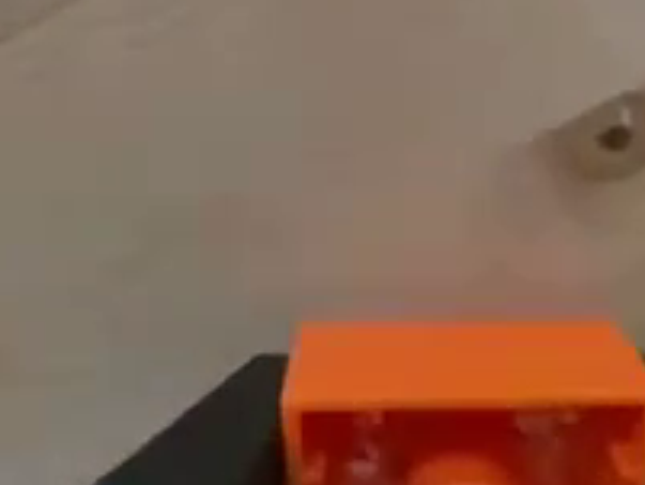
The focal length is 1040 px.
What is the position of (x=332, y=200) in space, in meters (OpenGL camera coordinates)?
(0.001, 0.004, -0.103)

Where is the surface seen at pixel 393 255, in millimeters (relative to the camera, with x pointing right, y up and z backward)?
(7, -1, -104)

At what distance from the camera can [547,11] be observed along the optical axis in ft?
0.318

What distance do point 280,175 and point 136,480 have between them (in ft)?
0.119

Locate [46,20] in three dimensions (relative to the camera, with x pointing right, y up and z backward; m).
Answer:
(-0.026, 0.021, -0.100)

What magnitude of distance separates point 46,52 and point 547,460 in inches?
2.36

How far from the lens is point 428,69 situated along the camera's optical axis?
0.099 meters

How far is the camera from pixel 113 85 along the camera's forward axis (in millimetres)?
101

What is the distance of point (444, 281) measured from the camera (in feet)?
0.344

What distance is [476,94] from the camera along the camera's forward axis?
0.099 m

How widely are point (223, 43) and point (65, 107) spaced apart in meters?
0.017

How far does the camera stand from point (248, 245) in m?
0.105

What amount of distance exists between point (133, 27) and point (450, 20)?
0.030 meters

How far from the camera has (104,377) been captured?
109 mm

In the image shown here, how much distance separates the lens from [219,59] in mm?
100

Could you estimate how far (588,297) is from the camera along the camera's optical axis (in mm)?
104

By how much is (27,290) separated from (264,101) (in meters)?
0.031
